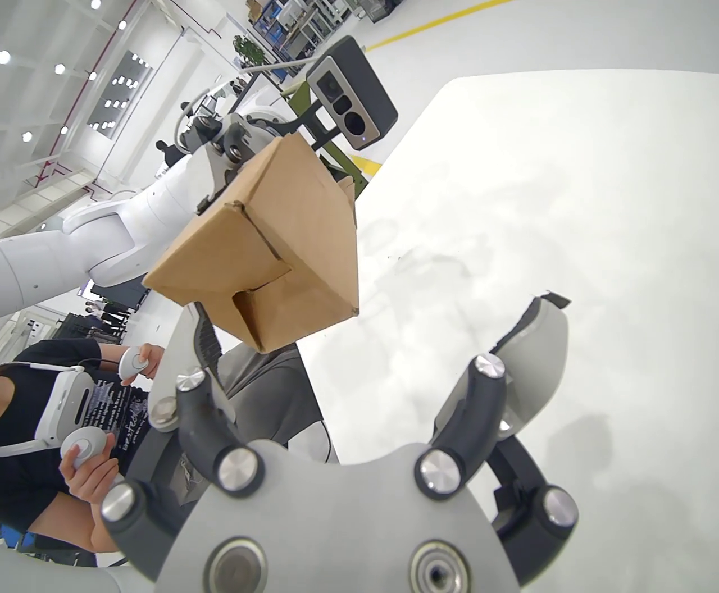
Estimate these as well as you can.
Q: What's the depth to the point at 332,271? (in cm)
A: 14.5 centimetres
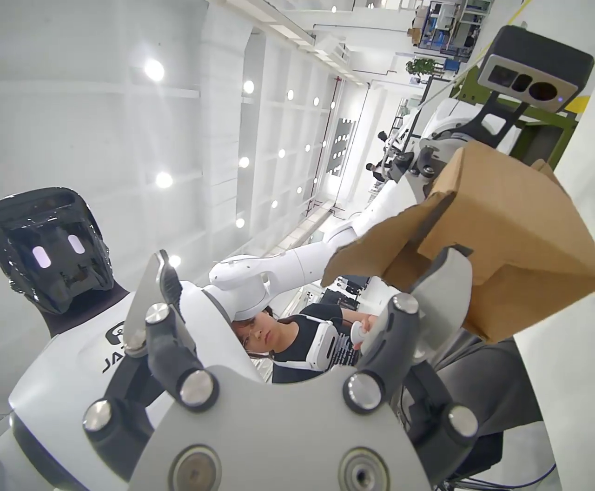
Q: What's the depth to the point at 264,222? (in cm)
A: 544.3 centimetres
